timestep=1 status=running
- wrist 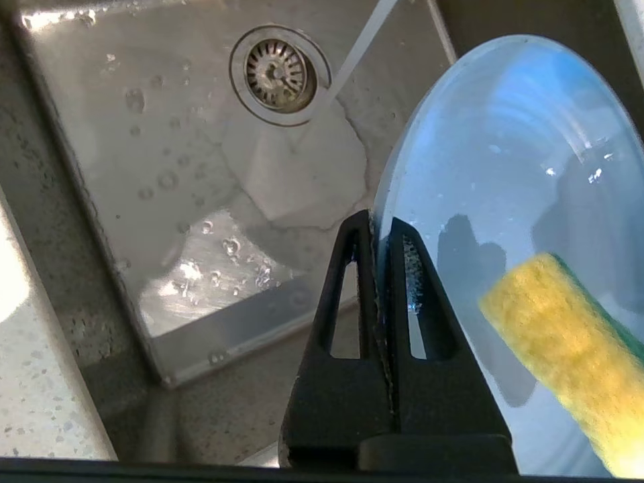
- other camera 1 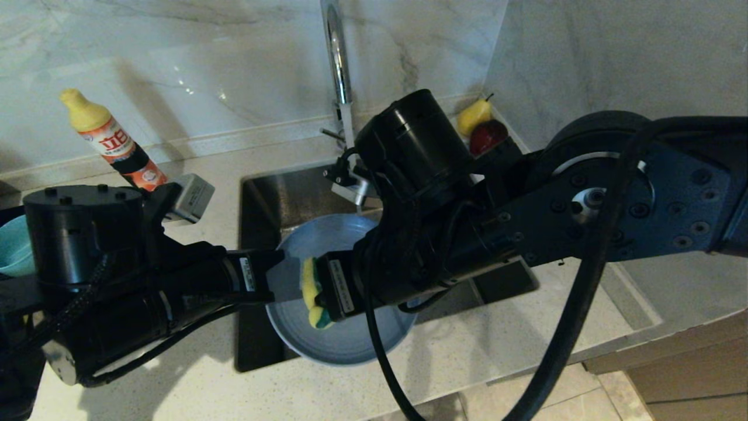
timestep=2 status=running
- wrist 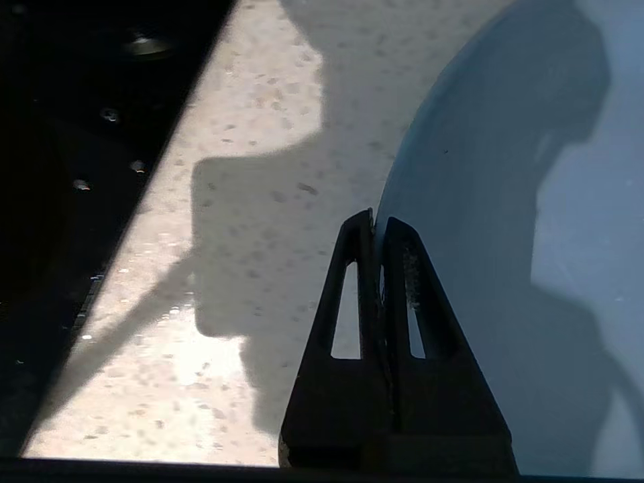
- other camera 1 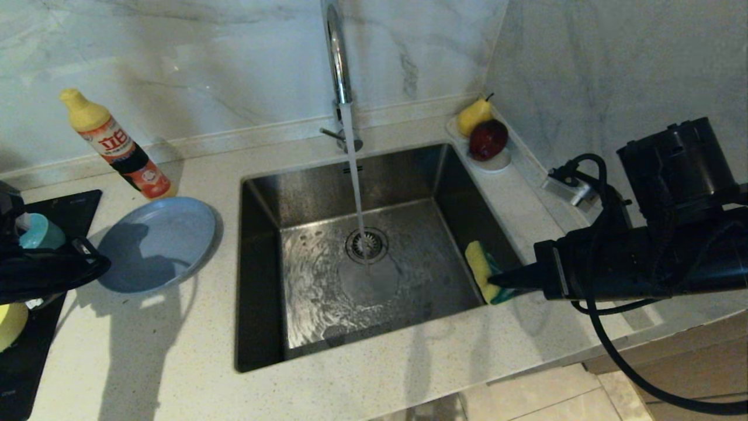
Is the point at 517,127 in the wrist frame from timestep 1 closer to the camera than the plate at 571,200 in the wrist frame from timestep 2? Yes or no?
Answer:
No.
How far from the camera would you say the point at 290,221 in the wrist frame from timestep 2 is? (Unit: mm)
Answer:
147 mm.
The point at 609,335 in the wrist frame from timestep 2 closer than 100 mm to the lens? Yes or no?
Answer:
No.
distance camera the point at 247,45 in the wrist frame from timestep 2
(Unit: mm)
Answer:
141 mm.
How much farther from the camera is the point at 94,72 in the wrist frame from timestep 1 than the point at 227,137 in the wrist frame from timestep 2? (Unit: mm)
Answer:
275 mm.
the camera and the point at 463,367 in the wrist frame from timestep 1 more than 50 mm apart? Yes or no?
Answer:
Yes.
